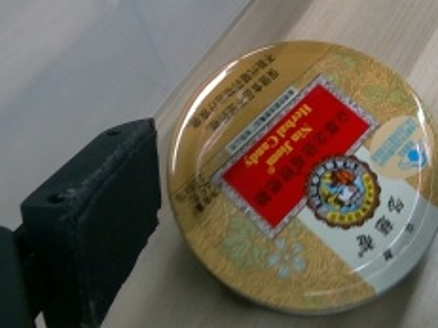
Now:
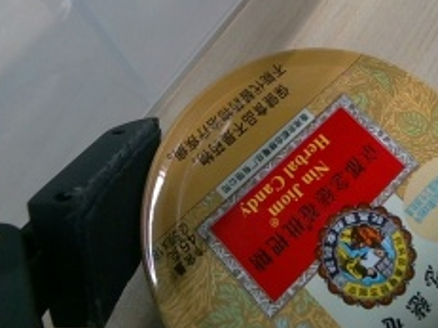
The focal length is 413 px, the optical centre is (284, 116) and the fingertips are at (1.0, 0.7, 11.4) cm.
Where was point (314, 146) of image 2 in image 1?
[300, 113]
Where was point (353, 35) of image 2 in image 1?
[335, 33]
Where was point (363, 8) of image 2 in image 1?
[342, 13]
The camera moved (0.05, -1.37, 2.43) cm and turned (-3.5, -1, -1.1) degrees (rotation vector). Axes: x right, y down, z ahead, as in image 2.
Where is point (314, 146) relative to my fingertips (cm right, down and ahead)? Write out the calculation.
Match in image 1: (300, 113)
Lens distortion: small
With the camera's turn undone = (300, 113) rotated by (3.5, 1, 1.1) degrees = (308, 88)
Disparity in y = 88 - 146 = -58 px
Pixels from centre = 88 - 116 = -28 px
Depth = (focal length * move down - pixels from centre * move ahead) / disparity = (413 * (-1.37) - (-28) * 2.43) / (-58) = (-565.81 - (-68.04)) / (-58) = -497.77 / (-58) = 8.6 cm
Right of the camera = (x - centre x) * depth / focal length = (314 - 284) * 8.6 / 413 = 0.6 cm
Down from the camera = (y - centre y) * depth / focal length = (146 - 116) * 8.6 / 413 = 0.6 cm
From the fingertips = (right, down, depth) - fingertips = (0.6, 0.6, 8.6) - (1.0, 0.7, 11.4) = (-0.4, -0.1, -2.8) cm
Between the fingers? maybe
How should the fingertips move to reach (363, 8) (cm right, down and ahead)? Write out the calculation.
Match in image 1: (342, 13)
Lens distortion: small
With the camera's turn undone = (342, 13) rotated by (3.5, 1, 1.1) degrees = (353, -13)
Disparity in y = -13 - 8 = -21 px
Pixels from centre = -13 - 116 = -129 px
Depth = (focal length * move down - pixels from centre * move ahead) / disparity = (413 * (-1.37) - (-129) * 2.43) / (-21) = (-565.81 - (-313.47)) / (-21) = -252.34 / (-21) = 12.0 cm
Right of the camera = (x - centre x) * depth / focal length = (363 - 284) * 12.0 / 413 = 2.3 cm
Down from the camera = (y - centre y) * depth / focal length = (8 - 116) * 12.0 / 413 = -3.1 cm
From the fingertips = (right, down, depth) - fingertips = (2.3, -3.1, 12.0) - (1.0, 0.7, 11.4) = (1.3, -3.8, 0.6) cm
Between the fingers? no
